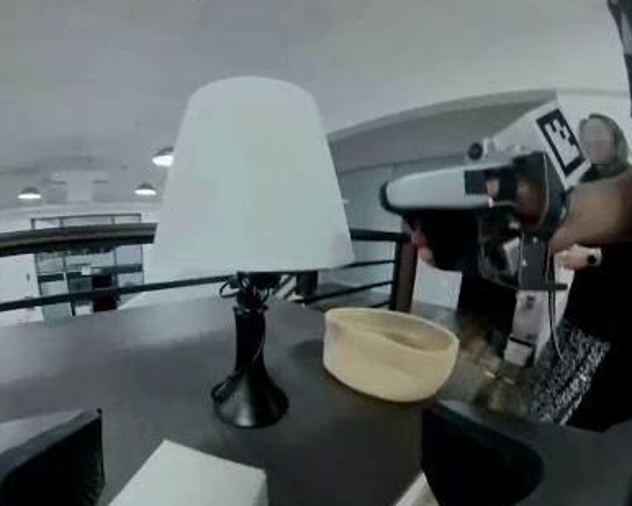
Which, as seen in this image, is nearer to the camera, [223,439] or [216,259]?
[216,259]

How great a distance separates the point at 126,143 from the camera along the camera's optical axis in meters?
3.997

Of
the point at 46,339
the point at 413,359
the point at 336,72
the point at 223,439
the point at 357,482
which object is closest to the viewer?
the point at 357,482

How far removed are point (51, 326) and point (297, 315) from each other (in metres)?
0.705

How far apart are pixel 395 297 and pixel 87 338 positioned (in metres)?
2.224

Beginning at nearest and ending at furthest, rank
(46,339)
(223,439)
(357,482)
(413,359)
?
1. (357,482)
2. (223,439)
3. (413,359)
4. (46,339)

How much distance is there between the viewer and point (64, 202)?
408.1cm

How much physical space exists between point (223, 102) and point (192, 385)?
36.4cm

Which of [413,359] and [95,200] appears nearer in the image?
[413,359]

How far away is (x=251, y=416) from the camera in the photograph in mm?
244

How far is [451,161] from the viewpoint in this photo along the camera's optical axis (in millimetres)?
3771

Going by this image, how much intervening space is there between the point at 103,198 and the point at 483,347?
25.217ft

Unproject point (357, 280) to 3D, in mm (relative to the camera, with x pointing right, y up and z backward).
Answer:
(814, -529, -4790)

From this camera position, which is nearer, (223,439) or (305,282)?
(223,439)

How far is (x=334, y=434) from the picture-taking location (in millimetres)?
240

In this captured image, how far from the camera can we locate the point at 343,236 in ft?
0.760

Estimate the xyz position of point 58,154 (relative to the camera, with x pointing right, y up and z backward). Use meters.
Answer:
(-5.167, 2.323, -3.375)

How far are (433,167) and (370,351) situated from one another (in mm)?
4382

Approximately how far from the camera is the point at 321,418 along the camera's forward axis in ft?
0.880

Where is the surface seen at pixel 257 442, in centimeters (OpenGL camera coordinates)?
(-5.7, -20.6, -21.4)

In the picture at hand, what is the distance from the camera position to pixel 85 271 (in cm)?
506.4

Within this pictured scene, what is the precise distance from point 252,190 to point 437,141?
4410 millimetres

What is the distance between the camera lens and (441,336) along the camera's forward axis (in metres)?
0.376
